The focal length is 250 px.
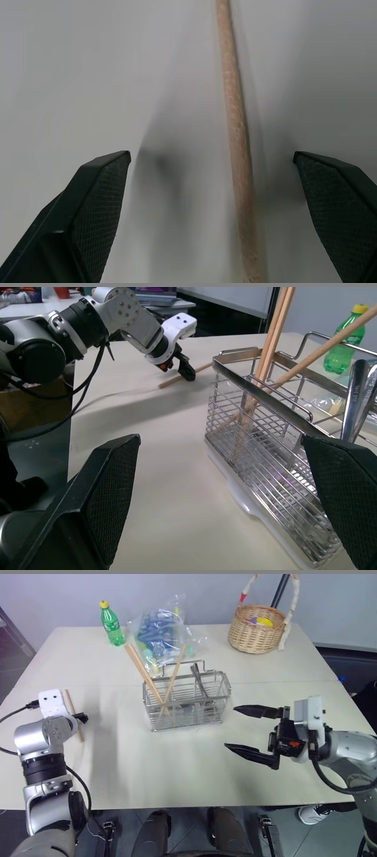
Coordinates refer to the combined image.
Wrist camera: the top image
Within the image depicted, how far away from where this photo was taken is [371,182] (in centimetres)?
6.8

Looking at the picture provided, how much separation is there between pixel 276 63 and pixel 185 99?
0.133 ft

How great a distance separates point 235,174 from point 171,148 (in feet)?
0.095

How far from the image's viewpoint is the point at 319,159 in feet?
0.275

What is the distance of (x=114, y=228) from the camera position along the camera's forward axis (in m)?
0.079

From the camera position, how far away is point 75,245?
57mm

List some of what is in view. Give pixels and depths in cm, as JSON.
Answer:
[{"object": "loose chopstick", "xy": [235, 134], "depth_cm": 9.6}]

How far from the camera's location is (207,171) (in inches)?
3.90

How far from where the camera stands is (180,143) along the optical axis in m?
0.104

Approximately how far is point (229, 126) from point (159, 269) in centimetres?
6.4

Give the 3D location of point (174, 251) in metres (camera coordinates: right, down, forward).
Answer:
(-0.006, 0.044, 0.097)

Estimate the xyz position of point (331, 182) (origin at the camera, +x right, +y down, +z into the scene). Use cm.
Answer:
(4.4, 1.3, 7.5)

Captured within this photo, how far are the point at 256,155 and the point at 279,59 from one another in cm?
4.1

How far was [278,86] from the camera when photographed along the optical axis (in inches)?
3.89

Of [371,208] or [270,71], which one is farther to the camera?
[270,71]

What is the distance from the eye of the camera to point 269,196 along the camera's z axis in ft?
0.304

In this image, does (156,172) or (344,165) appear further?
(156,172)
